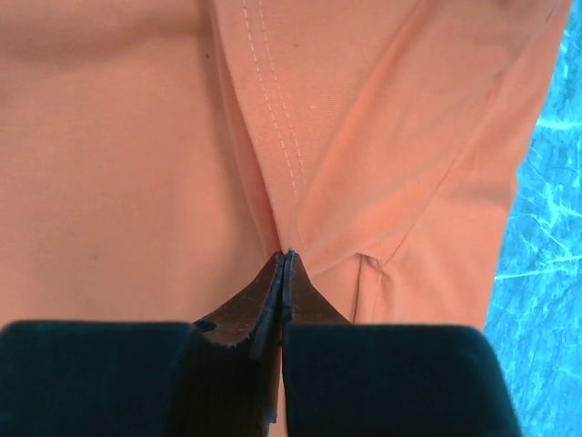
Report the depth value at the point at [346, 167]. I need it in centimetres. Approx. 17.8 cm.
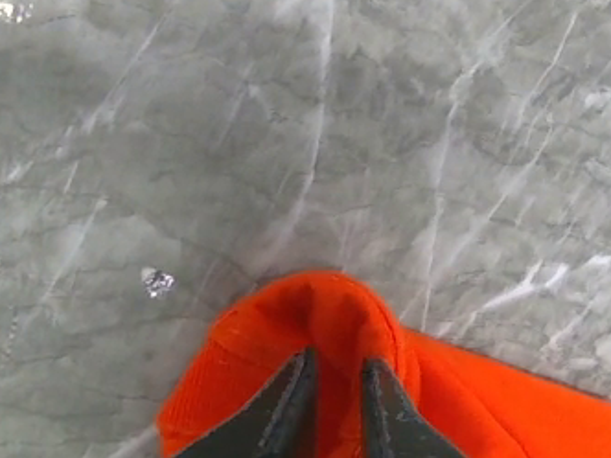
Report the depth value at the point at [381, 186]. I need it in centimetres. Approx. 17.1 cm.
